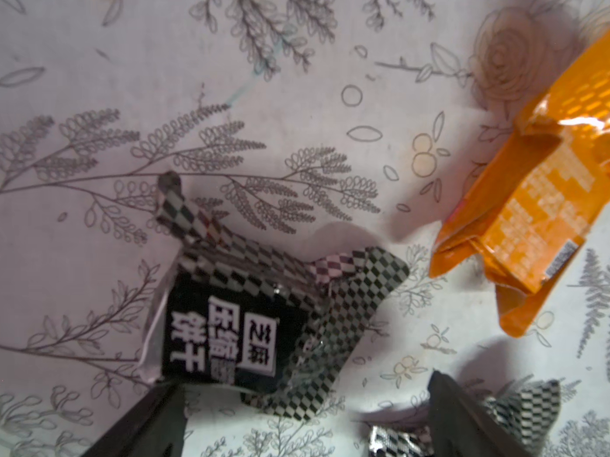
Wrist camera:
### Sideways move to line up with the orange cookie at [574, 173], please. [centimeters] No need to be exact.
8 cm right

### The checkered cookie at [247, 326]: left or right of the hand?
left

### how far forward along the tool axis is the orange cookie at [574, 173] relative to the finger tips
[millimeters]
20 mm

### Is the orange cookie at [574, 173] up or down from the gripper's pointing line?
up

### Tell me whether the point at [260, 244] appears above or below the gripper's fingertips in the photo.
above

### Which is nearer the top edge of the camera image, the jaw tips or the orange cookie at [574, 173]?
the orange cookie at [574, 173]

